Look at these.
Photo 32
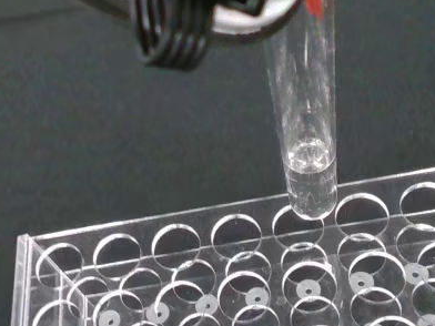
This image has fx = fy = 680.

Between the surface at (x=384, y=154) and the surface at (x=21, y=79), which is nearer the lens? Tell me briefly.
the surface at (x=384, y=154)
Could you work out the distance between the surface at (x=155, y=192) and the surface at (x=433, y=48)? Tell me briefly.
Best guess: 171 mm.
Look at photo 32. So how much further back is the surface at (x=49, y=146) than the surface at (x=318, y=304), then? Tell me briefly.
81 mm.
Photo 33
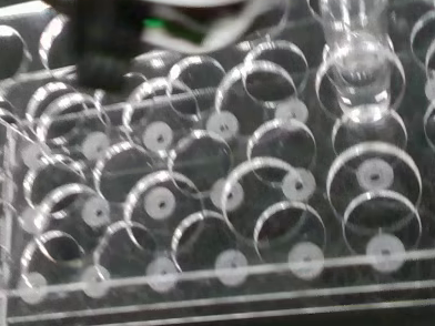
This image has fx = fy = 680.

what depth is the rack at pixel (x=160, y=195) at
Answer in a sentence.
The depth is 241 mm.
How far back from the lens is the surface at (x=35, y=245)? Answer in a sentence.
That's 249 mm.
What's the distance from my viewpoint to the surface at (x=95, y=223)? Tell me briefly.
245 mm, roughly.
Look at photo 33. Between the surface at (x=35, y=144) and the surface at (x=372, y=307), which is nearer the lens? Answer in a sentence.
The surface at (x=372, y=307) is nearer.
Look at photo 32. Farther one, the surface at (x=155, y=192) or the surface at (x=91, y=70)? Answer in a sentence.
It's the surface at (x=91, y=70).
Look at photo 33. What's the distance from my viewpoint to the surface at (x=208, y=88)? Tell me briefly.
Approximately 248 mm.
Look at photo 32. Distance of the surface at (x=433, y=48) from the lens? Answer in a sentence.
It's roughly 380 mm from the lens.
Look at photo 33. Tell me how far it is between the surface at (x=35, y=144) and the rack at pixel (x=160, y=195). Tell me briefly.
Around 58 mm.
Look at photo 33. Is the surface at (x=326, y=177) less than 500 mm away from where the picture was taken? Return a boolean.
True
